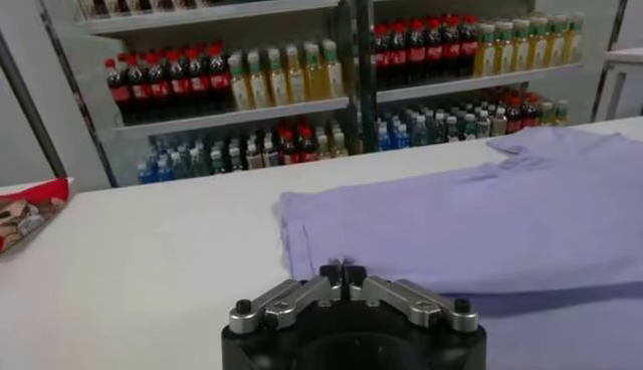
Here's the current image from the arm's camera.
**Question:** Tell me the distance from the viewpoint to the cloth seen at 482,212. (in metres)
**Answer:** 0.377 m.

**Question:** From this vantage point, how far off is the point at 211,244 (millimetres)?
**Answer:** The point at 211,244 sits about 378 mm away.

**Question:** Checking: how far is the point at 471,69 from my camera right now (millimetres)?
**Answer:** The depth is 1355 mm.

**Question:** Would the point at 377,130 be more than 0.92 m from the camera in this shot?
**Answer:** yes

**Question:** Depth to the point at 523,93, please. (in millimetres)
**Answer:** About 1484 mm.

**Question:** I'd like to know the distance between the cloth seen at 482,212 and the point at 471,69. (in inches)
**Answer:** My estimate is 46.8 in.

